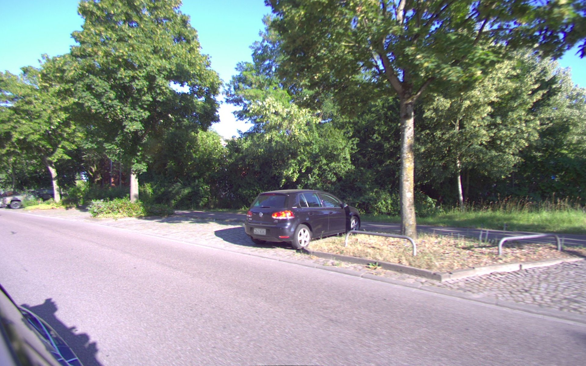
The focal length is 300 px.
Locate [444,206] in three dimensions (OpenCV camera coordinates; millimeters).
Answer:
(9004, 1382, 17536)

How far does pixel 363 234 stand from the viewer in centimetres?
976

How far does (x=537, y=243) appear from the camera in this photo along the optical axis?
697cm

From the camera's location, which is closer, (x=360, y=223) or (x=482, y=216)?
(x=360, y=223)

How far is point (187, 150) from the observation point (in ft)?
78.9

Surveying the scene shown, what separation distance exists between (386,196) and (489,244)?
767cm

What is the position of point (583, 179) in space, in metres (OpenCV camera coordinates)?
(12.99, -0.10, 13.41)

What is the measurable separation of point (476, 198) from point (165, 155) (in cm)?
2089

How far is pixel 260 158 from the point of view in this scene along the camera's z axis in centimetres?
1944

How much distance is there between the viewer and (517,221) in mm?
10705

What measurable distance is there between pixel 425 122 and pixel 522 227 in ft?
22.3

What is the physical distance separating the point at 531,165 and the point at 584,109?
67.6ft

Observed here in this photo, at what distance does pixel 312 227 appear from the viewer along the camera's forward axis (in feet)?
25.2

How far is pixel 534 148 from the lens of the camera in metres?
12.8

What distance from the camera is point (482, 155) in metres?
11.9

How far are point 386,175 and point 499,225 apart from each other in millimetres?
5751

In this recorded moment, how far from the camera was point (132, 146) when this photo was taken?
56.3 feet

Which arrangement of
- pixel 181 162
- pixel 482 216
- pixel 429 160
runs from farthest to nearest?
pixel 181 162 > pixel 429 160 > pixel 482 216

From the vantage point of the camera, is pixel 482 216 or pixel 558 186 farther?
pixel 558 186

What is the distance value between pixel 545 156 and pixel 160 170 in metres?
24.9

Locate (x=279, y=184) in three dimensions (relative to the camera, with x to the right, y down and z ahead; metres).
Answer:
(-0.54, 0.15, 17.71)

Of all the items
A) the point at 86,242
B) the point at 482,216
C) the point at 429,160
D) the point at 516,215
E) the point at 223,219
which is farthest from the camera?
the point at 223,219

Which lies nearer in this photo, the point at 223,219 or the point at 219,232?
the point at 219,232
